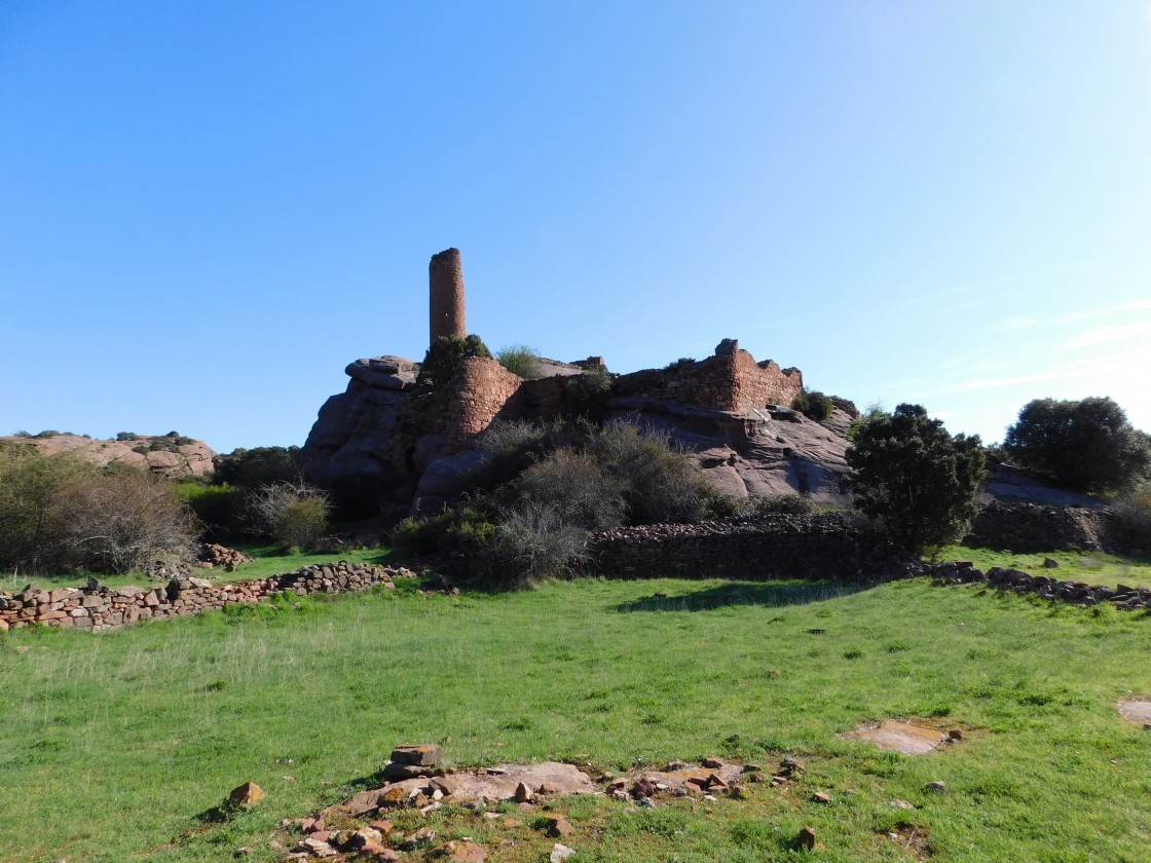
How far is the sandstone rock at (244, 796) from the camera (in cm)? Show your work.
Edge pixels: (229, 794), (264, 794)
Real size ~ 26.6 cm
Size in pixels = 264 - 229 = 35 px
Focal length ~ 770 px
Depth = focal length * real size / size in pixels = 770 * 26.6 / 35 = 585.2 cm
